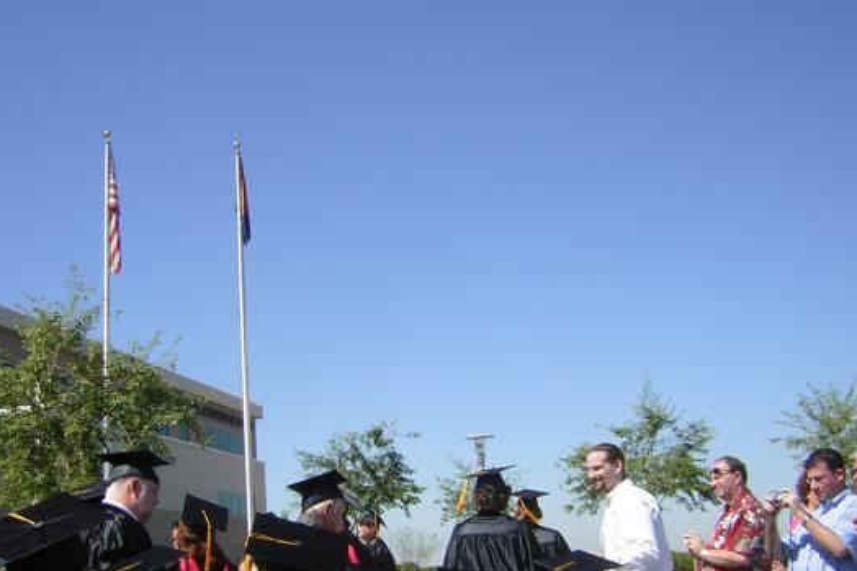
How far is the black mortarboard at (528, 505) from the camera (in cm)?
740.0
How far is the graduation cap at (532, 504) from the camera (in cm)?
740.0
